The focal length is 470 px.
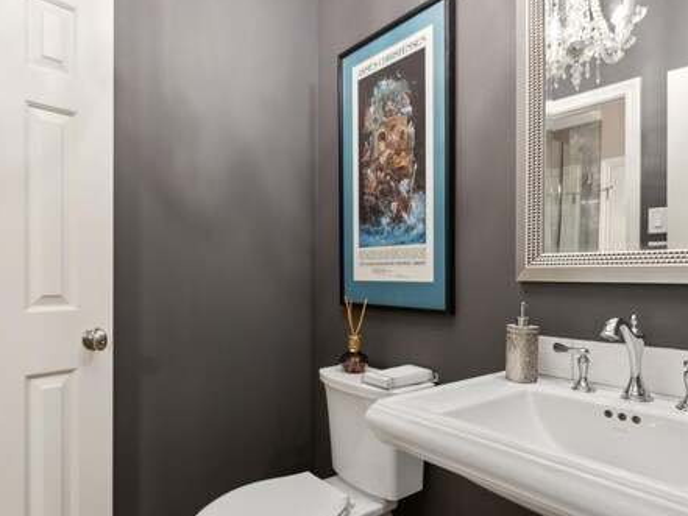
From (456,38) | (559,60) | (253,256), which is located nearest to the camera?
(559,60)

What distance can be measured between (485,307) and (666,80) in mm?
691

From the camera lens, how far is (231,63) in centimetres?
184

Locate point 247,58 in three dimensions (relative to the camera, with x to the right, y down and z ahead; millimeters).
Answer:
(-388, -789, 1879)

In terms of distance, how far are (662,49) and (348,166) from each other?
41.4 inches

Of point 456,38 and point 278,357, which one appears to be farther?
point 278,357

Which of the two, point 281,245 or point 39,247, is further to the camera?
point 281,245

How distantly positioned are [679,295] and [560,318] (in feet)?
0.85

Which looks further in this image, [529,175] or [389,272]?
[389,272]

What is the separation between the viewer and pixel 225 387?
70.2 inches

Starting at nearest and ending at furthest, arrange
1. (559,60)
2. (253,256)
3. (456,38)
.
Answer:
(559,60) → (456,38) → (253,256)

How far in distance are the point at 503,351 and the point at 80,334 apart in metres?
1.23

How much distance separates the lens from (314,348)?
206 cm

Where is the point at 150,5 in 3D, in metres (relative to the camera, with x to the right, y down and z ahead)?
(-0.68, -0.88, 1.64)

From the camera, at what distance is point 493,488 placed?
2.52ft

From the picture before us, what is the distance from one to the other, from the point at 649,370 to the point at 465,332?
0.49 metres

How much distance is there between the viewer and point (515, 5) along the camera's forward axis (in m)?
1.35

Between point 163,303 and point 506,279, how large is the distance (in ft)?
3.73

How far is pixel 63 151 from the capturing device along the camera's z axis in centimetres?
132

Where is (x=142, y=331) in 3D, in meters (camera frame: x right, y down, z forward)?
(-0.70, 0.25, 1.58)

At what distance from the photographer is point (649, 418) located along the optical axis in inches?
37.1

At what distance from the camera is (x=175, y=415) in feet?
5.40

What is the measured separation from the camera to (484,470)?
0.77m
